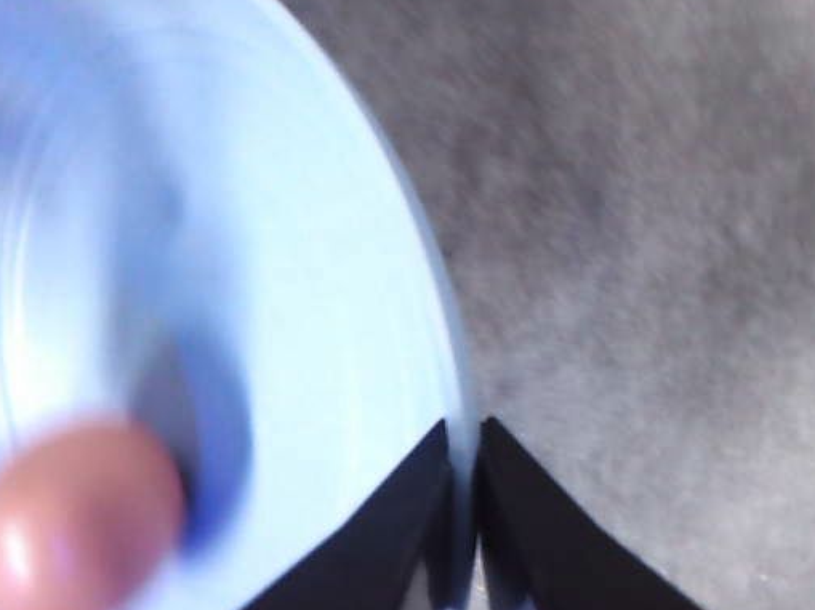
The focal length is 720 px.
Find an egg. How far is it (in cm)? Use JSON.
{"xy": [76, 524], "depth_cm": 16.0}
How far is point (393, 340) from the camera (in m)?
0.140
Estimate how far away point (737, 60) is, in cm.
18.7
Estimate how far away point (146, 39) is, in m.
0.159
